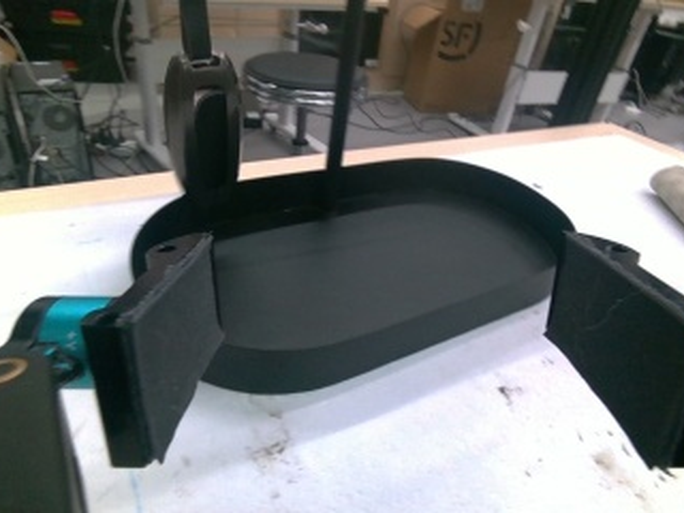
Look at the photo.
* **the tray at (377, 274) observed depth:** 0.302 meters
